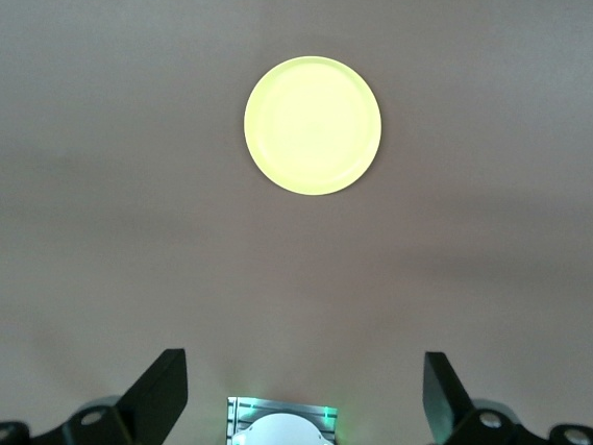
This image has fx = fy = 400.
the yellow plate real width (millimeters): 187
